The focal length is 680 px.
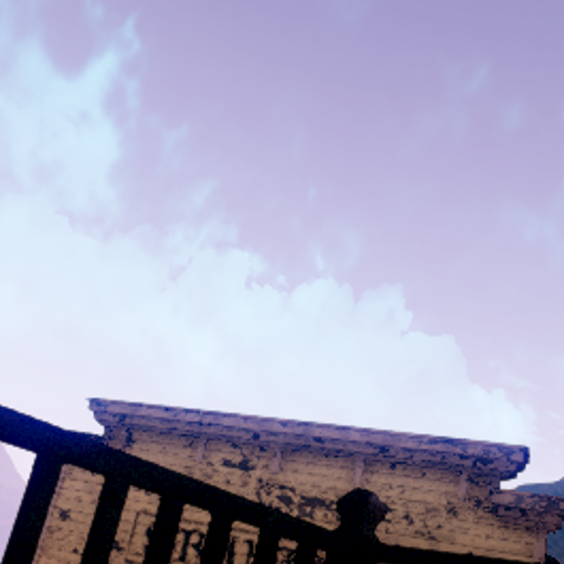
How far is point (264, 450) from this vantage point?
43.1ft

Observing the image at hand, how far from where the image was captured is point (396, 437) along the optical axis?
12014mm

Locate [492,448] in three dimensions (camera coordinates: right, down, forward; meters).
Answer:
(3.64, 2.89, 11.34)

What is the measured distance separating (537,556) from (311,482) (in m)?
4.20

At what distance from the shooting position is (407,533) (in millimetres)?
11370

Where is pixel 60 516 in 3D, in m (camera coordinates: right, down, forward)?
(-4.74, 5.03, 13.96)

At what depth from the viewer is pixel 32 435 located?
5.07 feet

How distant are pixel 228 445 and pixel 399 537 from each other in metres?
3.94

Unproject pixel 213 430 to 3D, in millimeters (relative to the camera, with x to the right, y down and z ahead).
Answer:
(-1382, 3069, 13503)

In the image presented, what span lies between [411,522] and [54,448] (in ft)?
36.0

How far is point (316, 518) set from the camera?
1206 cm

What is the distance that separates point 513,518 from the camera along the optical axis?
10.8 m

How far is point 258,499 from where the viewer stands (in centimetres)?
1263

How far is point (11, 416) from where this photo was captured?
1.52 metres

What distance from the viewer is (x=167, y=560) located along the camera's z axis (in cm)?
177
